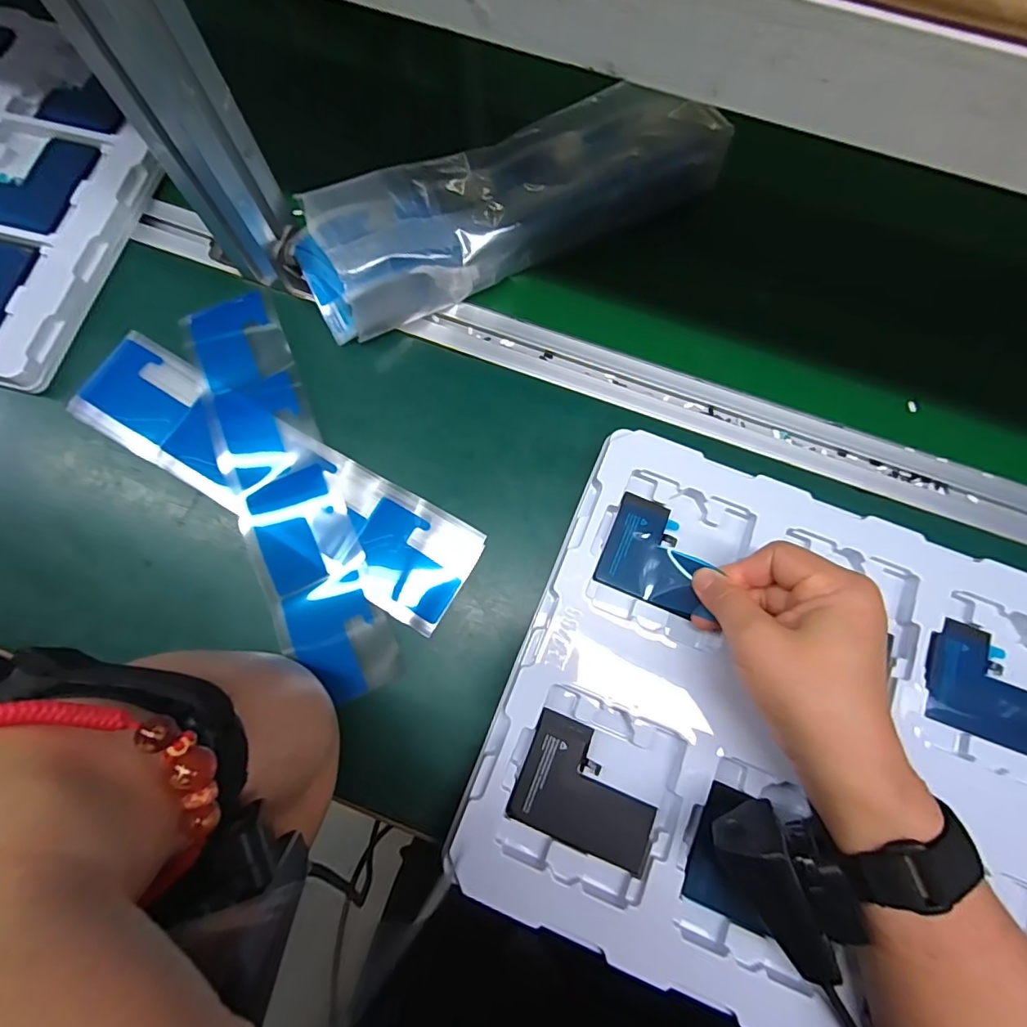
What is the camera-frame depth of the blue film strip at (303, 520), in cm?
33.6
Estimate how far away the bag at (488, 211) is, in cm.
36.4
